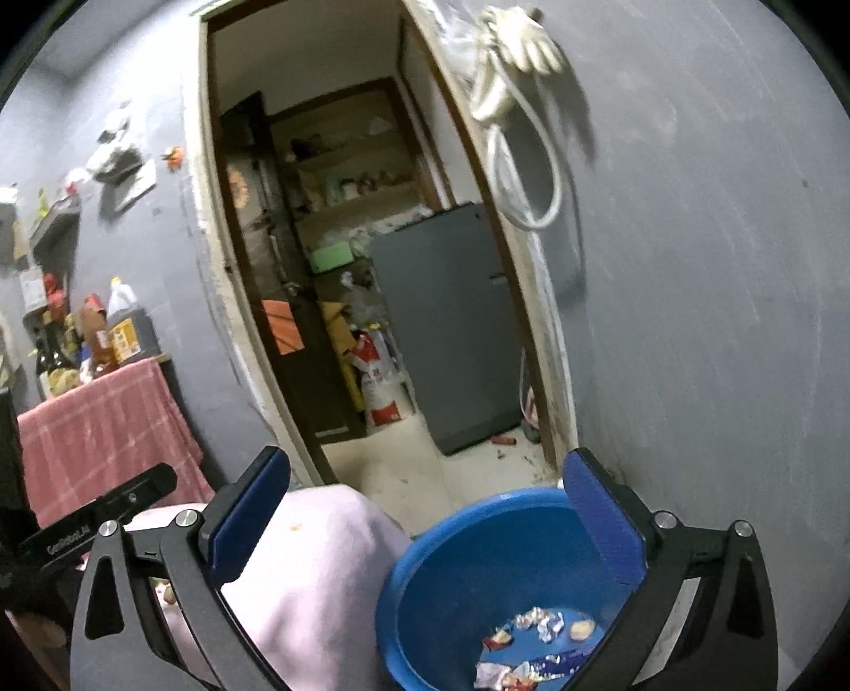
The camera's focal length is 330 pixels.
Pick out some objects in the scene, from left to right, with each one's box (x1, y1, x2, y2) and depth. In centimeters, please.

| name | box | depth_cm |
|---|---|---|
| pink cloth | [127, 485, 411, 691] | 18.6 |
| dark wooden door | [218, 92, 366, 443] | 145.6 |
| green box | [309, 241, 354, 274] | 173.8 |
| red white plastic bag | [348, 332, 413, 429] | 167.9 |
| gray refrigerator | [371, 204, 521, 454] | 107.8 |
| blue plastic tub | [376, 488, 631, 691] | 35.8 |

